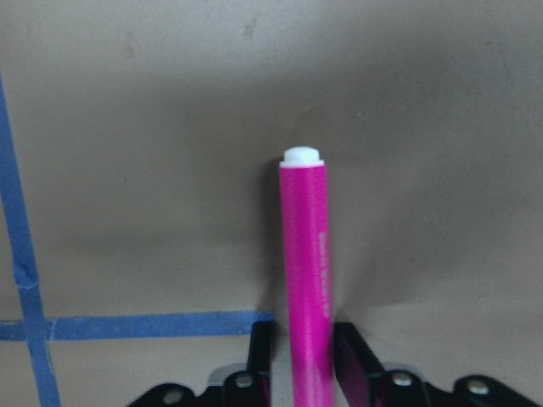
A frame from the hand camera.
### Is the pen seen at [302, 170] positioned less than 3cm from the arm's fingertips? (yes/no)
No.

